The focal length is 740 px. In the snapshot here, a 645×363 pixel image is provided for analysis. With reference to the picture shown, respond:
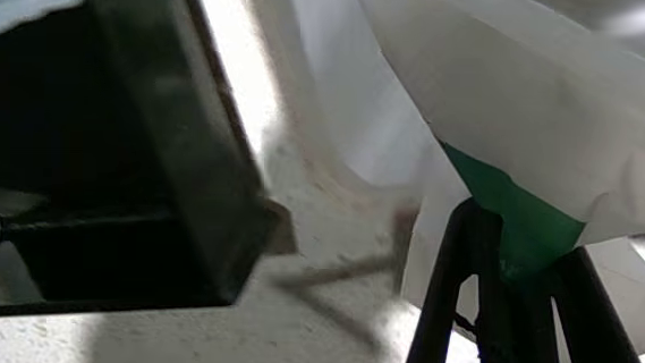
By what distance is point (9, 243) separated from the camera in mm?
267

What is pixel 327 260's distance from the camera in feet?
0.87

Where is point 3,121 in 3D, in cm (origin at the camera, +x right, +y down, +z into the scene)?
(-9.7, -1.8, 25.2)

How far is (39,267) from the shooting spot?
0.818 feet

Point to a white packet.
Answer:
[559,117]

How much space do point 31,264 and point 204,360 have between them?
0.09 m

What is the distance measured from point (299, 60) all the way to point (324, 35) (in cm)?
1.3

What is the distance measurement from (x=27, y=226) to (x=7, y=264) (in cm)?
2.0

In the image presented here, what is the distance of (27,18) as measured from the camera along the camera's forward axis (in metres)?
0.23

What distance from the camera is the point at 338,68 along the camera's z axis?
253 mm

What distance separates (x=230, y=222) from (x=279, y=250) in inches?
1.86

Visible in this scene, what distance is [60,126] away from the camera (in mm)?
249

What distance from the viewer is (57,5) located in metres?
0.22

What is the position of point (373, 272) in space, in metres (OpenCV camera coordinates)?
(0.019, 0.032, 0.263)

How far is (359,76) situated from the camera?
0.26 metres

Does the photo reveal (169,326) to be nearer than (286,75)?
No
